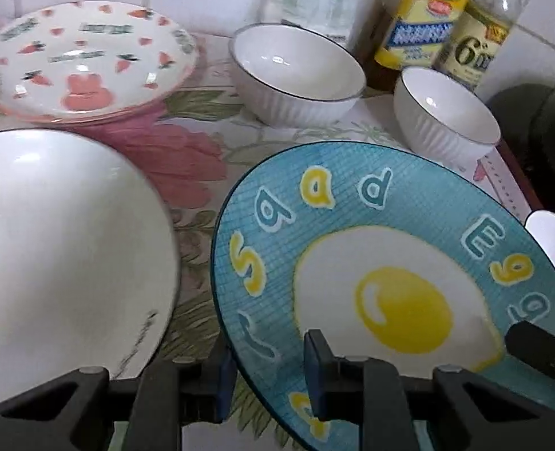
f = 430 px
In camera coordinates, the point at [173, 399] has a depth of 8.0 cm.
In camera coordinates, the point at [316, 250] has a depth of 20.7 cm.
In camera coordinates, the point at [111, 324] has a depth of 20.6 cm.
